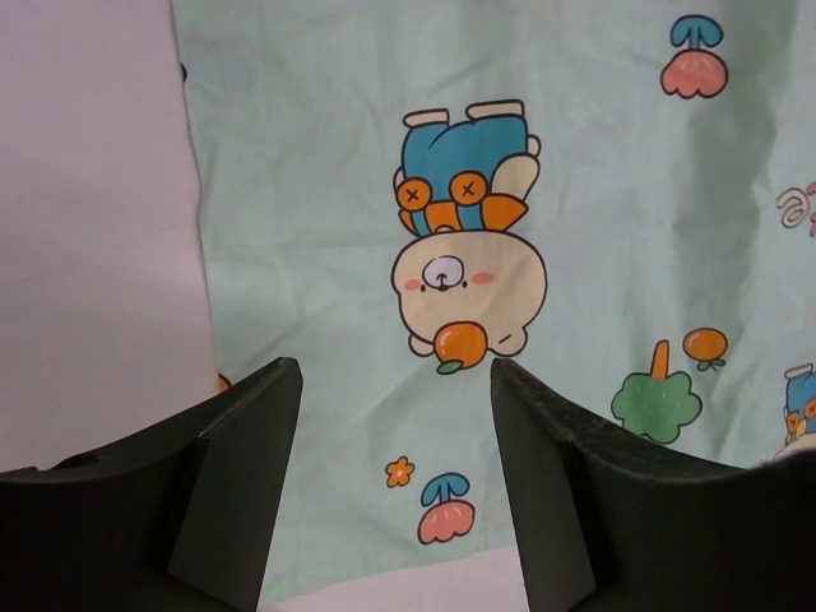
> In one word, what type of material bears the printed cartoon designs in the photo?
Fabric
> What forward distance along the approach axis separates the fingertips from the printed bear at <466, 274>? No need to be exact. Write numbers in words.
Eight centimetres
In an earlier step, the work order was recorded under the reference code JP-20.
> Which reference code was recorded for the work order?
The work order was recorded under the reference code JP-20.
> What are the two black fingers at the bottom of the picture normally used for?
Gripping and holding objects
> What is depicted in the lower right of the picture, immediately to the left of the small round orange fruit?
A green cartoon tree
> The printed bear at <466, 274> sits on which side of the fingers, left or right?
Right
